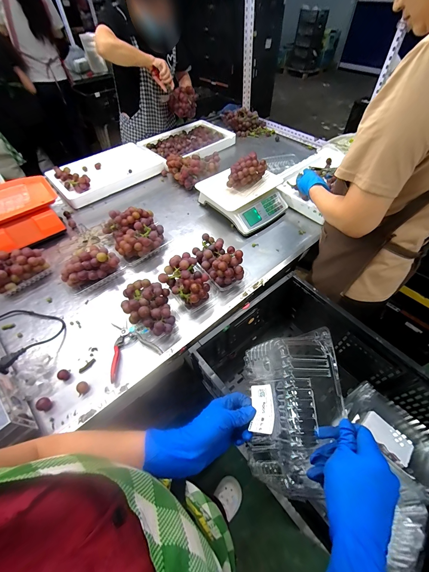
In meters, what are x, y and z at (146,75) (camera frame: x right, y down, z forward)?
(-0.285, -0.887, 1.011)

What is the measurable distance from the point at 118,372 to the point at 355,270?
67.0 cm

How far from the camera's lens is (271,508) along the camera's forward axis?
102.1 cm

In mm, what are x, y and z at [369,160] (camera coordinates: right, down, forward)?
(292, -236, 453)

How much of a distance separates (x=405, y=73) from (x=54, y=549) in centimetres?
69.7

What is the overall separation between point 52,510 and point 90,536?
1.37 inches

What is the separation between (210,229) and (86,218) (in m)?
0.519

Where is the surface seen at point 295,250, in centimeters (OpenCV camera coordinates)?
(26.4, -11.7, 78.6)

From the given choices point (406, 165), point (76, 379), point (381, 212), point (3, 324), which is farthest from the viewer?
point (3, 324)

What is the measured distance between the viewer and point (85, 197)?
0.966 m

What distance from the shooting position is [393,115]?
40.5 centimetres

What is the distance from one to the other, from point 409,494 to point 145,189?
1.278m

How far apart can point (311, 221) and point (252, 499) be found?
1.194m

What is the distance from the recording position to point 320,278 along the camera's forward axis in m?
0.759

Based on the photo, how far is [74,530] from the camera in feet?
0.578

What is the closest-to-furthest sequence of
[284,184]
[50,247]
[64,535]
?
[64,535] → [50,247] → [284,184]

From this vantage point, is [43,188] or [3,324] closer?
[3,324]

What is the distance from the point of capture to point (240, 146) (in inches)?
49.72

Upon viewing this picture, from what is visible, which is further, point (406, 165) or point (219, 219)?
point (219, 219)

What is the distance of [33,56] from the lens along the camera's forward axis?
1554 millimetres

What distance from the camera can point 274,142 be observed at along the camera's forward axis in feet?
4.211

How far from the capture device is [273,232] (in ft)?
2.858
